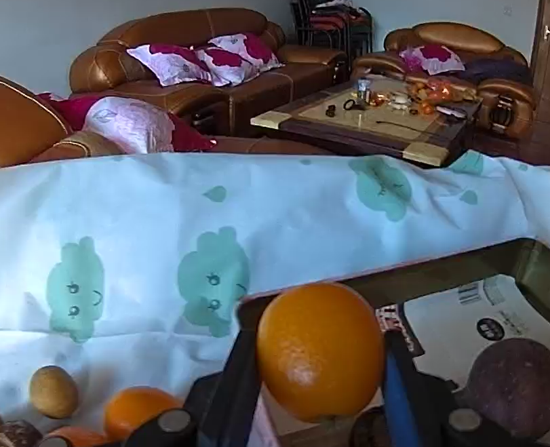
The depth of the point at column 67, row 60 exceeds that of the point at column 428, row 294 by 2.0 metres.
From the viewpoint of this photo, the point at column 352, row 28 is 3.7 metres away.
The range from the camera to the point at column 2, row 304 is 0.2 metres.
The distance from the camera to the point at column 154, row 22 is 2.5 metres.
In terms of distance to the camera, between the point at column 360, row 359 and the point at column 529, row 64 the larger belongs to the point at column 529, row 64.
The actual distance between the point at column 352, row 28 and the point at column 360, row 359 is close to 4.1 metres.
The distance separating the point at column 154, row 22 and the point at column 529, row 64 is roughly 3.5 metres.
